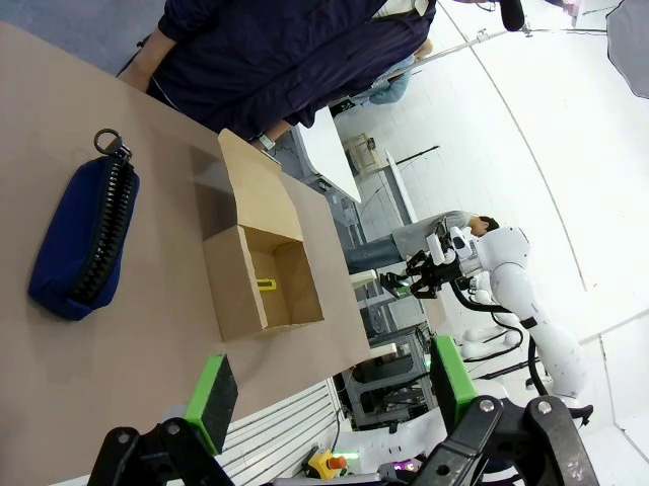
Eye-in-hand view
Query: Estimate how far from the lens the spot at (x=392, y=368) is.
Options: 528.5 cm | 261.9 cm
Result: 261.9 cm
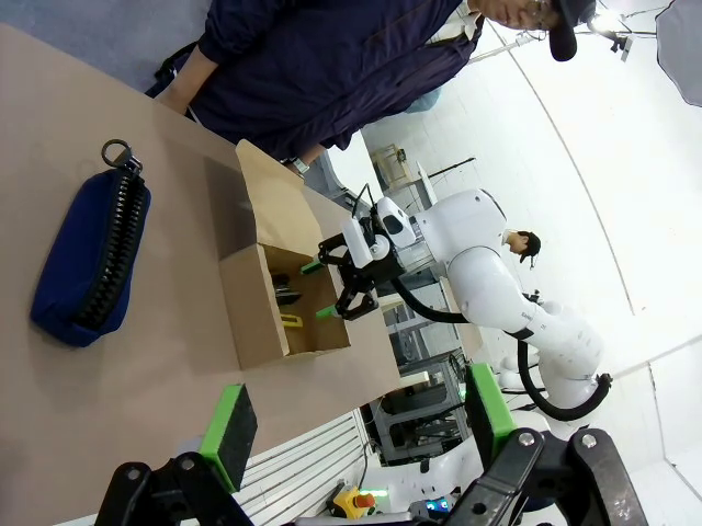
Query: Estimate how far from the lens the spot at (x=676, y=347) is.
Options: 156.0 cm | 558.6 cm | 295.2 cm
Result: 295.2 cm
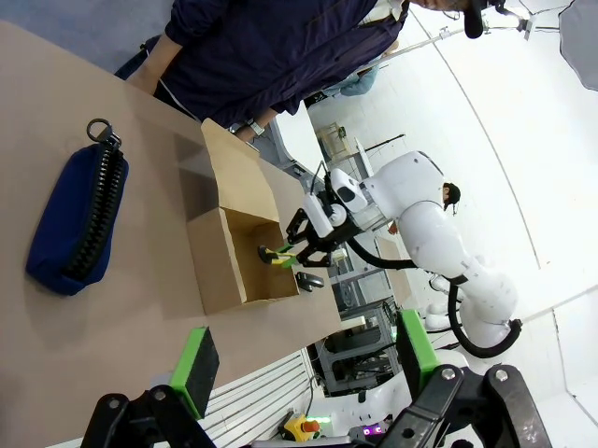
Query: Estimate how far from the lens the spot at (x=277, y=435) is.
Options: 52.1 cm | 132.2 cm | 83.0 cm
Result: 83.0 cm
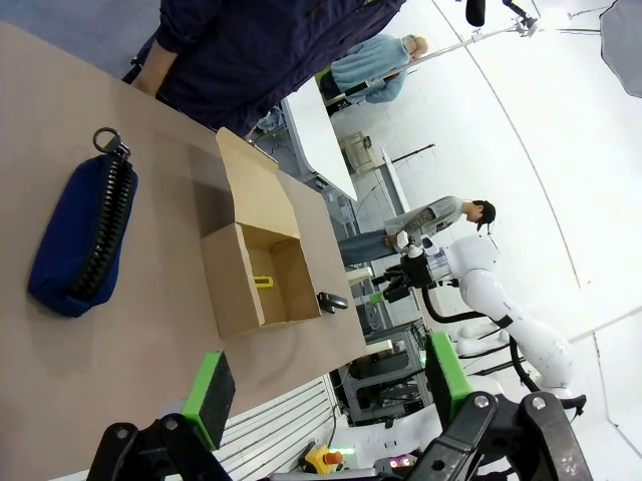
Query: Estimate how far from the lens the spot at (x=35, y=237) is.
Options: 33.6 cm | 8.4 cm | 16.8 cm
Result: 33.6 cm
